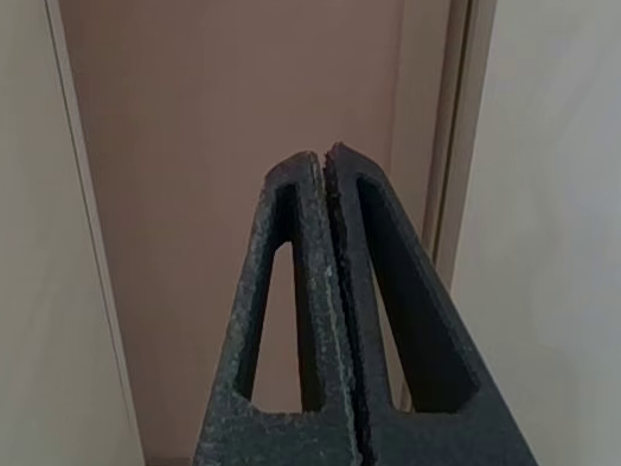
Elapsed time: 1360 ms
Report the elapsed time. The elapsed time is 1360 ms.
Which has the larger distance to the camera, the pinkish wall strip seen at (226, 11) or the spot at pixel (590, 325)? spot at pixel (590, 325)
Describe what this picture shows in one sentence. Two dark, tapered gripper fingers with cut-out openings meet at their tips in front of a pinkish-brown vertical surface with pale surfaces on either side.
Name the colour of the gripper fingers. Dark grey, nearly black
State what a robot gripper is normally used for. It is used for grasping and holding objects.
